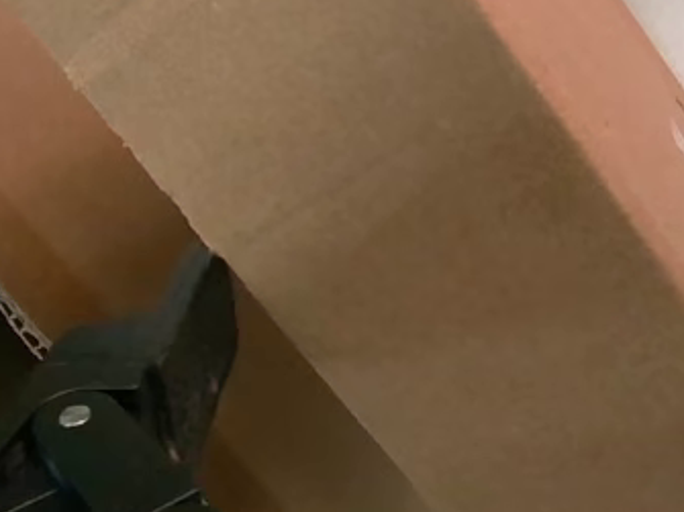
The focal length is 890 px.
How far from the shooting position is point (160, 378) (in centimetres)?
12.7

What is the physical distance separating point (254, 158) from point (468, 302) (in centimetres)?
3.6

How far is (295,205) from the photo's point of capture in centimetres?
12.7

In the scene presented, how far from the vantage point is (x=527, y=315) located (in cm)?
12.3

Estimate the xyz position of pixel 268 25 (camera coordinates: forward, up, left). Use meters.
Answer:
(0.116, 0.030, 0.009)

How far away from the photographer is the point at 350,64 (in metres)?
0.115

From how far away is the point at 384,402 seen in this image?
13.8cm

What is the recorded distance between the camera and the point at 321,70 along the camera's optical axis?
0.116m

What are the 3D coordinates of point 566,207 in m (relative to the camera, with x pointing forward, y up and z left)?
(0.115, 0.006, -0.030)

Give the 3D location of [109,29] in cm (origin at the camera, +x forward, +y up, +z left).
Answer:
(12.3, 3.1, 3.1)

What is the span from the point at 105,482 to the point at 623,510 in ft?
0.253

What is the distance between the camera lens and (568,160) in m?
0.112

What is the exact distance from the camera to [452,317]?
0.417 ft

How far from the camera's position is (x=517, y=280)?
0.398 feet
